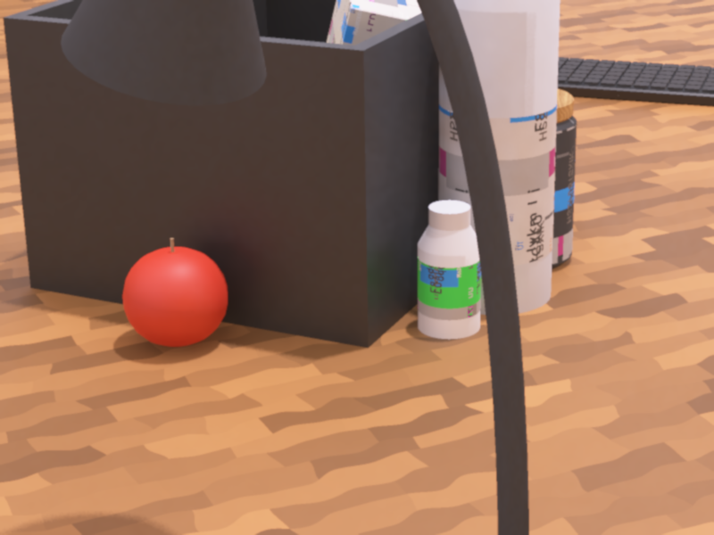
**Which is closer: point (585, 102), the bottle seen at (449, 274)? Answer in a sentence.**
The bottle seen at (449, 274) sits closer.

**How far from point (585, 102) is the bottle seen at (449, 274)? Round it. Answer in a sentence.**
My estimate is 68 centimeters.

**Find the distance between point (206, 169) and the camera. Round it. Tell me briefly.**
About 112 centimeters from the camera.

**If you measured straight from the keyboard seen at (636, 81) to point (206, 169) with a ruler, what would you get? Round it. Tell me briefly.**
78 centimeters or so.

